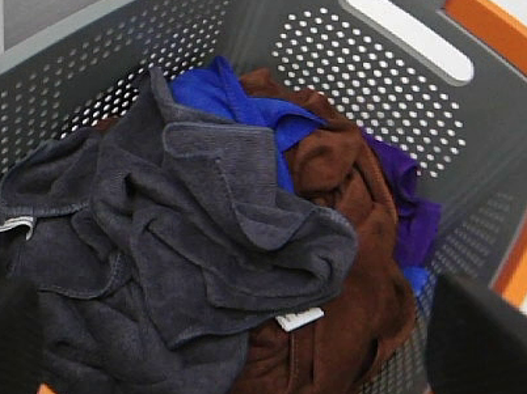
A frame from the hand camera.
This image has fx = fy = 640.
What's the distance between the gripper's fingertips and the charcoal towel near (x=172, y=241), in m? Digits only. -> 0.261
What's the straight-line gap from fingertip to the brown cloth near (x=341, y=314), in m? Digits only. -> 0.284
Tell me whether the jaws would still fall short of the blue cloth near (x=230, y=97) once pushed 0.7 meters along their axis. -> No.
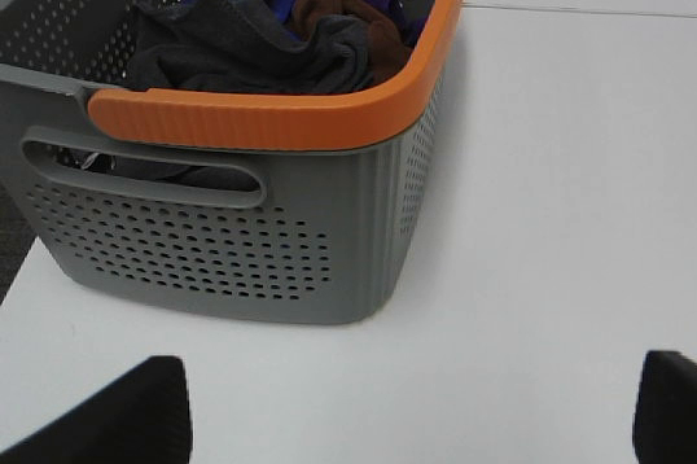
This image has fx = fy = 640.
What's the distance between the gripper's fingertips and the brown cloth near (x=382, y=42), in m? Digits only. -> 0.406
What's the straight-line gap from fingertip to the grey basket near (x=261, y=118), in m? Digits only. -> 0.181
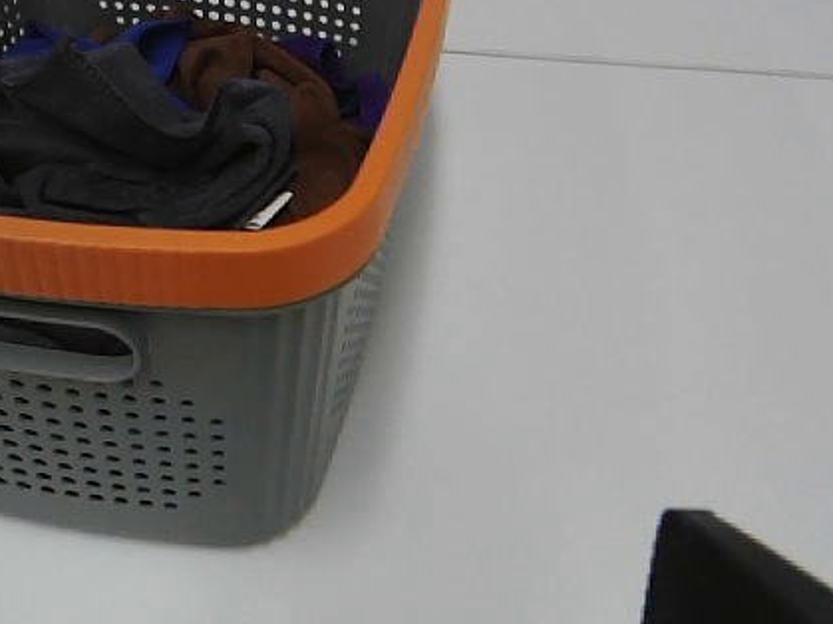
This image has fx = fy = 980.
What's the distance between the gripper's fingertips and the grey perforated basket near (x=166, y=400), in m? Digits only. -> 0.231
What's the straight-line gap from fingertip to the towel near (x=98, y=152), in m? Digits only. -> 0.368
